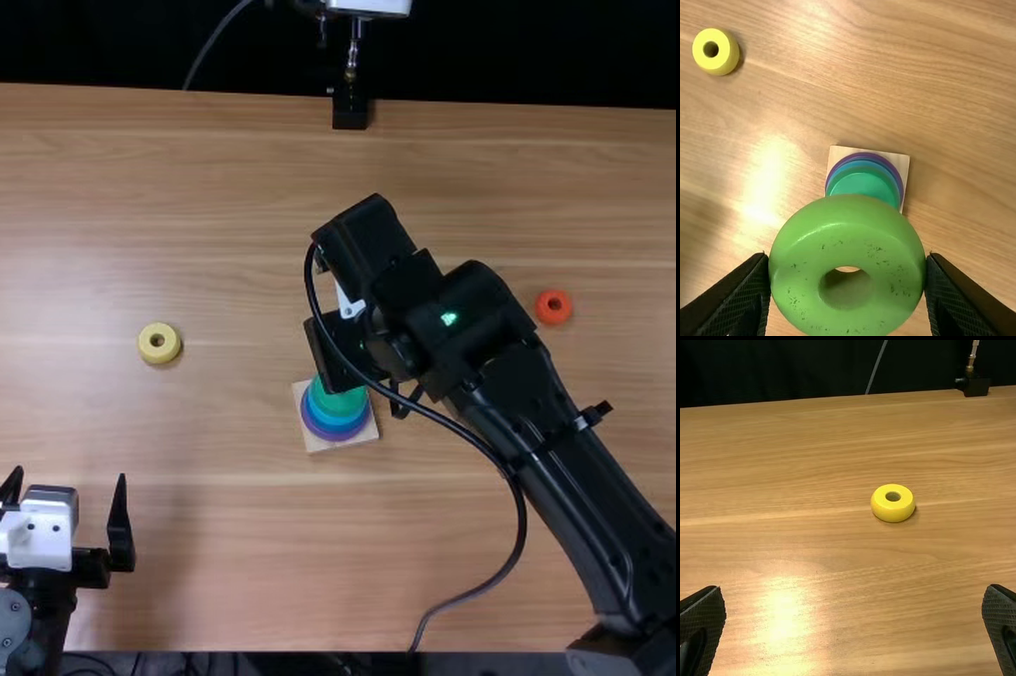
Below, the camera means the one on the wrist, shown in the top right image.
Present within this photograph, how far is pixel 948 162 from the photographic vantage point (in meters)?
0.292

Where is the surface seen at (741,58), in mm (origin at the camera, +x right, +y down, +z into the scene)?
(-119, -123, 303)

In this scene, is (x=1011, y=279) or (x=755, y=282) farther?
(x=1011, y=279)

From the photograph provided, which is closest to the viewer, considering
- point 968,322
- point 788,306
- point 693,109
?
point 968,322

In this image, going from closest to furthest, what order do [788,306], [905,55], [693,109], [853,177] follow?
[788,306] → [853,177] → [905,55] → [693,109]

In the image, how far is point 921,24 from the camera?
28.2 centimetres

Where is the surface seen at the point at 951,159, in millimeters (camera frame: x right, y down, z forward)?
(112, -9, 291)

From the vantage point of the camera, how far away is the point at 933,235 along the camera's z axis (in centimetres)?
30.0

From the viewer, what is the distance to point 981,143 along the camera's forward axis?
28.7 centimetres

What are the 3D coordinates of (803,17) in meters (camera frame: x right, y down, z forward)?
(-0.048, -0.163, 0.293)

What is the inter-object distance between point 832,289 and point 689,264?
12.12 inches

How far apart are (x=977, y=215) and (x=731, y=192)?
0.917 feet

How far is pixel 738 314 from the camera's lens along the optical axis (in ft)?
0.230

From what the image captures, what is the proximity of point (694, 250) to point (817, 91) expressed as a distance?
0.800 feet

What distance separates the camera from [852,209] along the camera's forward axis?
0.093 metres

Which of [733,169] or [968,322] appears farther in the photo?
[733,169]

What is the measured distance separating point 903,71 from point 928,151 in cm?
8.9

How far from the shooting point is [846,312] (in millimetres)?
98

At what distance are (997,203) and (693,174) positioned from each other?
348 millimetres

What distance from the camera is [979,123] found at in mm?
285

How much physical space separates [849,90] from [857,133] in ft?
0.159

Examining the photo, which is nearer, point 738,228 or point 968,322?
point 968,322

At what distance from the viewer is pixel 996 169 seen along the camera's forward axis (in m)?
0.288
